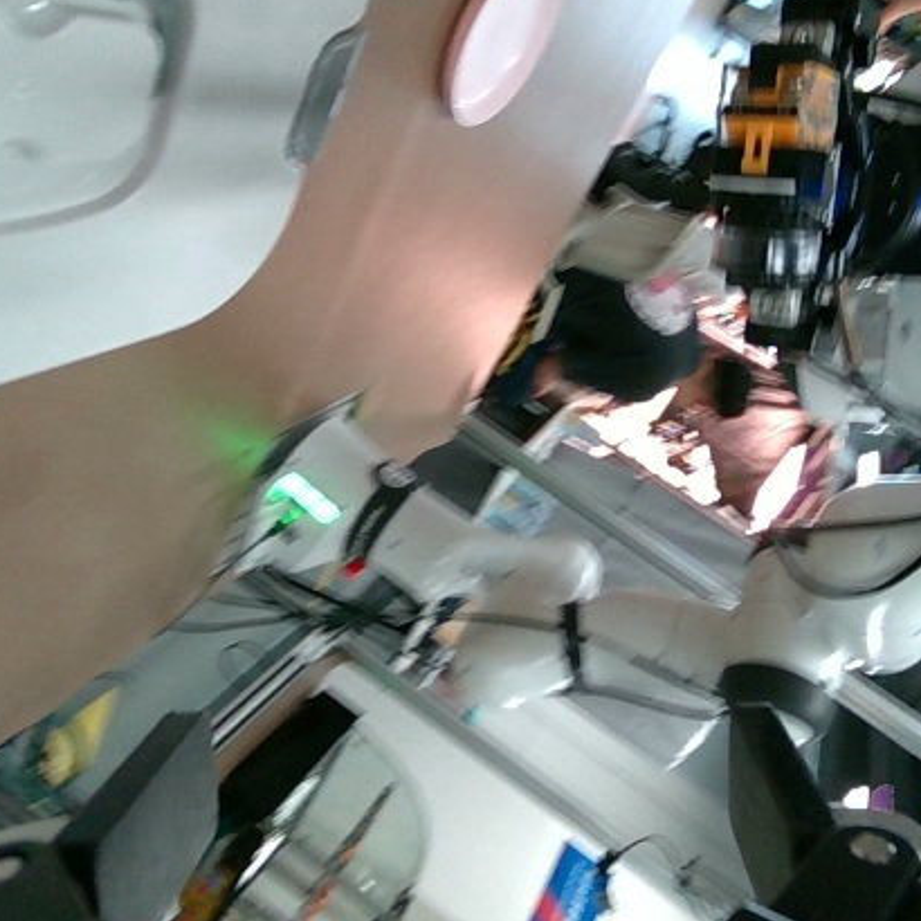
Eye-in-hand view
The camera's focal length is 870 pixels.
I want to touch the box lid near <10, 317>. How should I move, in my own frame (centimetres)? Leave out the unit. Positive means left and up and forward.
(+17.7, +7.6, +15.2)
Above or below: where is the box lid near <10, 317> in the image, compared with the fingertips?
above
